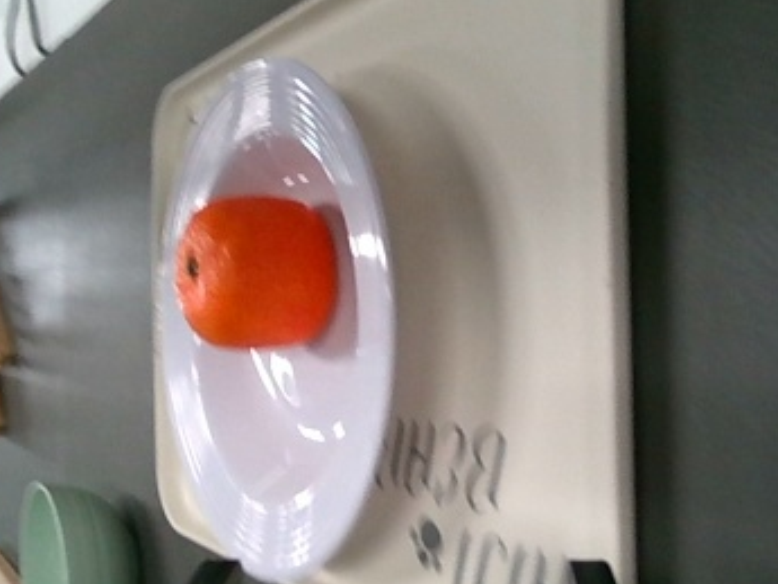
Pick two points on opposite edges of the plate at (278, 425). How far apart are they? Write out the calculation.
Actual span ≈ 21.8 cm
Edges: (275, 59), (275, 580)
Span in pixels = 580 - 59 = 521 px
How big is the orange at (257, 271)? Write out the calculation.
Actual span ≈ 6.7 cm
Edges: (174, 271), (334, 271)
Span in pixels = 334 - 174 = 160 px
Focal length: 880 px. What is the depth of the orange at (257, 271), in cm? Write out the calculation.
Depth = focal length × actual span / span in pixels = 880 × 6.7 / 160 = 36.9 cm
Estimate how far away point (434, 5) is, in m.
0.33
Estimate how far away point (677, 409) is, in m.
0.24
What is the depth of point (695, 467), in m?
0.23
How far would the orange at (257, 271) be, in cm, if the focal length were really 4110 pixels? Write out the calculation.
Depth = focal length × actual span / span in pixels = 4110 × 6.7 / 160 = 172.1 cm
